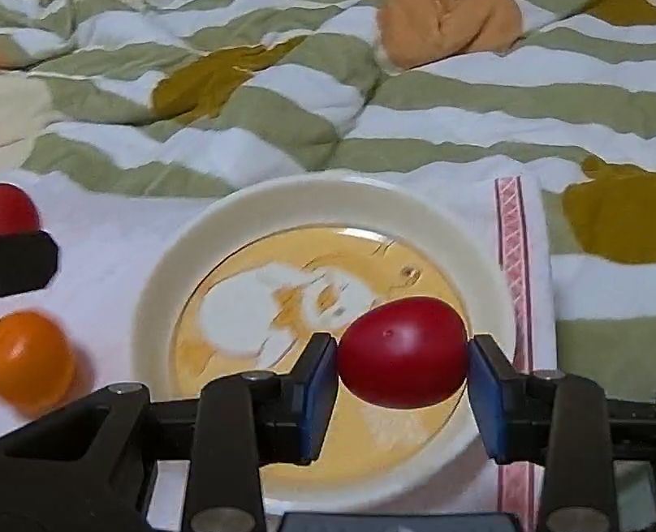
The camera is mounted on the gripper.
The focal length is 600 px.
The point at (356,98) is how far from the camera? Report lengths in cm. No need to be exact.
It's roughly 74 centimeters from the lens.
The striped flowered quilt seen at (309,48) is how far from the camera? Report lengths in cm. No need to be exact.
Looks like 76 centimeters.
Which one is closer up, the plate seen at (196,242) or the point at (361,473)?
It looks like the point at (361,473) is nearer.
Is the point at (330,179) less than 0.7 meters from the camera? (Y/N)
Y
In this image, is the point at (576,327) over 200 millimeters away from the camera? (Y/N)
Y
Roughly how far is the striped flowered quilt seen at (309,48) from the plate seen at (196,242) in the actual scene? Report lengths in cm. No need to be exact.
The distance is about 49 centimeters.
